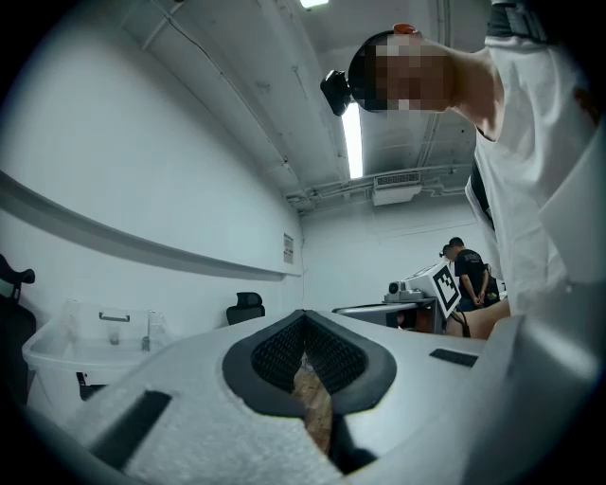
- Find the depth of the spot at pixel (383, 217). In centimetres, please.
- around 245.3cm
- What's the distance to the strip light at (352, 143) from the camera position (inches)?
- around 52.9in
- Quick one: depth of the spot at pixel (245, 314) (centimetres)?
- around 134.9cm
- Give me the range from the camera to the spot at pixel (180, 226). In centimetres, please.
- around 93.4cm
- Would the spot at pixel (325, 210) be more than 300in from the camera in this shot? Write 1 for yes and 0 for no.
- 0
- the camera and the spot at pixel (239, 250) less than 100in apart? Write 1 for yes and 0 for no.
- 1
